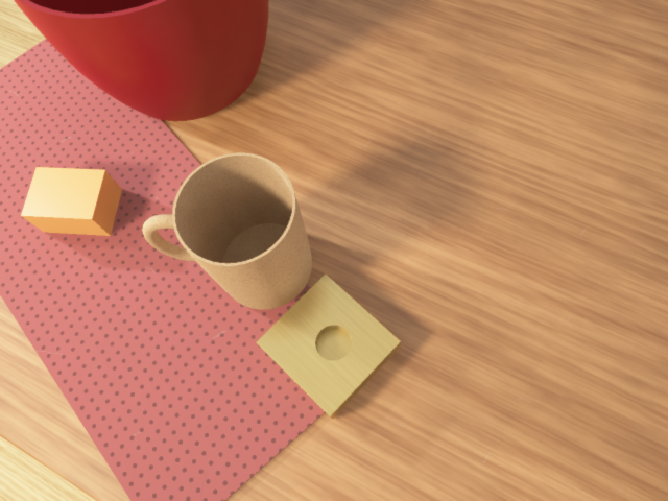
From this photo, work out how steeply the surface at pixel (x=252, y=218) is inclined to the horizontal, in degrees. 87
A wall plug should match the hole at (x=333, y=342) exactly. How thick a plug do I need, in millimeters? 27
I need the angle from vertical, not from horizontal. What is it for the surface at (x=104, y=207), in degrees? 0
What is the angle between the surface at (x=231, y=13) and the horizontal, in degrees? 88
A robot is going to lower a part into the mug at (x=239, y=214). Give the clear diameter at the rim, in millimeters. 79
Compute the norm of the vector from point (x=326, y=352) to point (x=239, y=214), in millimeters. 131
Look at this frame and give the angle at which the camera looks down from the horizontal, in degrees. 68
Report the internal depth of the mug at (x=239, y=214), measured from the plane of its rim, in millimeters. 107
